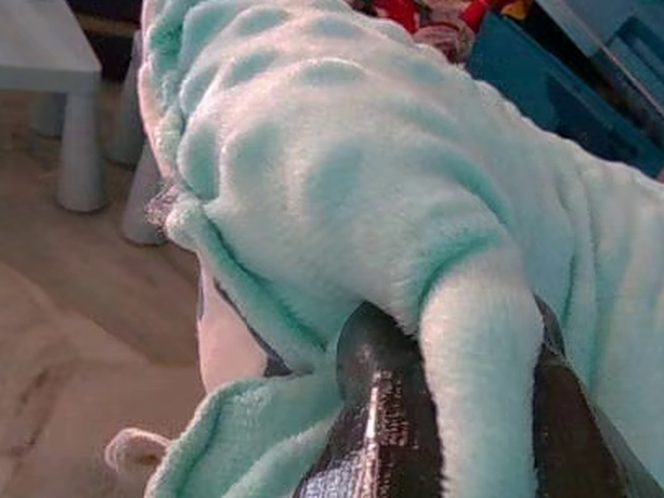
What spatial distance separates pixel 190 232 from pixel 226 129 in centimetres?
1.8

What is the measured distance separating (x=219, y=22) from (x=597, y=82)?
806 mm

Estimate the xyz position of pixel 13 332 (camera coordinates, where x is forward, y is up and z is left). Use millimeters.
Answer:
(1115, -137, 506)

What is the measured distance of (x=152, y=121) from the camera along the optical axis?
0.160 meters

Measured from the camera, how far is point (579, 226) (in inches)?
5.08

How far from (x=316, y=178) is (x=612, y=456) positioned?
0.168ft

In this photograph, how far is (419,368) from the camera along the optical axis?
2.71 inches

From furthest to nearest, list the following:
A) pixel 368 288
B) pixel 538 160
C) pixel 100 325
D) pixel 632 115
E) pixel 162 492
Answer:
pixel 100 325 > pixel 632 115 > pixel 538 160 > pixel 162 492 > pixel 368 288

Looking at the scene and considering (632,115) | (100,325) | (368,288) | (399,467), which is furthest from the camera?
(100,325)

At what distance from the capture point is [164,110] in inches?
6.18

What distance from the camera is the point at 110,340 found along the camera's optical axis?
115.3cm

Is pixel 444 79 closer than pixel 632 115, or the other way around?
pixel 444 79

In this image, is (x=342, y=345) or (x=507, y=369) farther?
(x=342, y=345)

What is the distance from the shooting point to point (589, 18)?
863 mm

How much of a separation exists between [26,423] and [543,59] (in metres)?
0.912

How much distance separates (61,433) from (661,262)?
3.370ft

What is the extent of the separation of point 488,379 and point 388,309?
0.065ft

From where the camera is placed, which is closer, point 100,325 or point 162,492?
point 162,492

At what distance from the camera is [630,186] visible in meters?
0.151

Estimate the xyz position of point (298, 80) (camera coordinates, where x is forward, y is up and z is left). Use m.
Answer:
(0.109, 0.027, 0.005)

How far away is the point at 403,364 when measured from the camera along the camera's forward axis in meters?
0.070

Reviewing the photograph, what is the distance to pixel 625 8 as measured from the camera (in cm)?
82.2

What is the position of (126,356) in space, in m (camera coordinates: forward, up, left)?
(1.139, -0.183, 0.339)
